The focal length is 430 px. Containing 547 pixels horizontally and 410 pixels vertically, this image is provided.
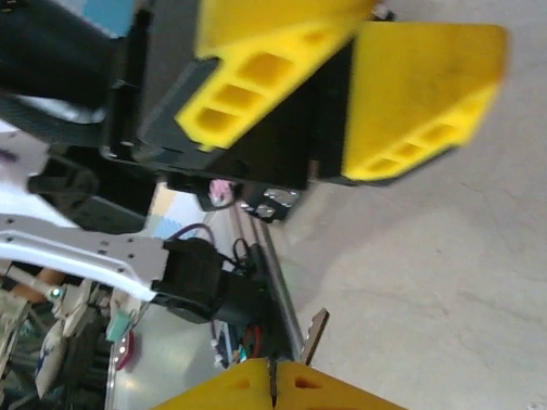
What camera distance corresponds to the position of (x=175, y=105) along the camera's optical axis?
0.104 meters

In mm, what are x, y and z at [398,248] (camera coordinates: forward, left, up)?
(400, -118, -41)

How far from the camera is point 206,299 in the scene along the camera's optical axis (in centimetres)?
47.1

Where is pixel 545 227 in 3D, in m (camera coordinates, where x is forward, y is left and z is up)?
(0.298, -0.190, -0.016)

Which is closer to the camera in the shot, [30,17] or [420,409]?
[30,17]

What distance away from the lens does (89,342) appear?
2991mm

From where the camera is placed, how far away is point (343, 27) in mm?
86

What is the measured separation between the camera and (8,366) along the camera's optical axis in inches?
113.89

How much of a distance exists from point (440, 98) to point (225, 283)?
1.365 ft

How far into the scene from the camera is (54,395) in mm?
2838

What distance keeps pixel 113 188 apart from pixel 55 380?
313.2cm

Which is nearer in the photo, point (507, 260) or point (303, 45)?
point (303, 45)

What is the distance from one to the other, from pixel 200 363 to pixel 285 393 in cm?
59.8

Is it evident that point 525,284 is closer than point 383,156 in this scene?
No

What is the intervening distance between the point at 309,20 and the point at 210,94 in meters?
0.029

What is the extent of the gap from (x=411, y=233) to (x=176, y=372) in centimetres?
47.3

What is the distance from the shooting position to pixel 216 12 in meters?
0.087

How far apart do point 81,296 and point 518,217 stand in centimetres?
129.5

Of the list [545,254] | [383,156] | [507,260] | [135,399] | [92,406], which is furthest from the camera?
[92,406]

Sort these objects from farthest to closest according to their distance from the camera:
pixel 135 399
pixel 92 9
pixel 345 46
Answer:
pixel 135 399, pixel 92 9, pixel 345 46

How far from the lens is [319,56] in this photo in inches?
3.71

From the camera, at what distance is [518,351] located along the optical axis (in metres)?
0.278

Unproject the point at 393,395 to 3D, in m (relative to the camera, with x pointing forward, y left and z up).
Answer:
(0.339, -0.097, -0.155)
